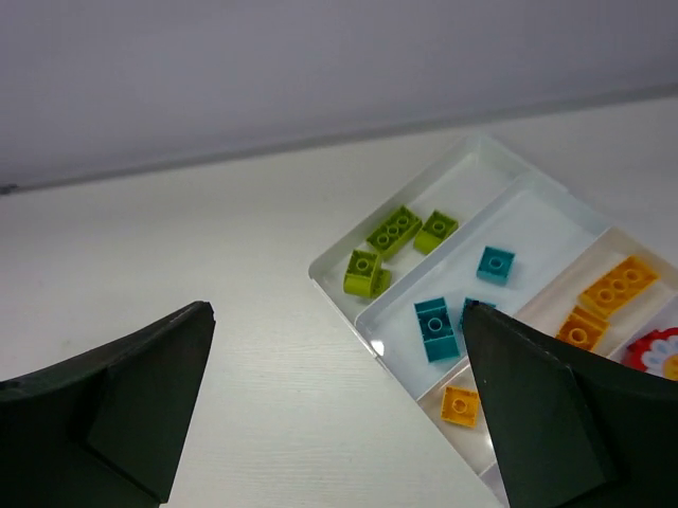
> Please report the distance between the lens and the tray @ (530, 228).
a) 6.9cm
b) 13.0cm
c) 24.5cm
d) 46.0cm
d) 46.0cm
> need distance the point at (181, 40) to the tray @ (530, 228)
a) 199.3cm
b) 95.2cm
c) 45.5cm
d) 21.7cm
c) 45.5cm
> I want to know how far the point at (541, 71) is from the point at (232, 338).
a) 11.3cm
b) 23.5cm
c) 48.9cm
c) 48.9cm
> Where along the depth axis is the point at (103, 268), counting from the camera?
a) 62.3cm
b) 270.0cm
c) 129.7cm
a) 62.3cm
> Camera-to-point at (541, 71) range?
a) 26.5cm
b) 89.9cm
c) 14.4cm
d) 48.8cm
d) 48.8cm
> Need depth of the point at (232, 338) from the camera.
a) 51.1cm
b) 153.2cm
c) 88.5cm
a) 51.1cm
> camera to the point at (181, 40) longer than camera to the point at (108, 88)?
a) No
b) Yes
a) No
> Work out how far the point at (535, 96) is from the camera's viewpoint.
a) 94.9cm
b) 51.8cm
b) 51.8cm
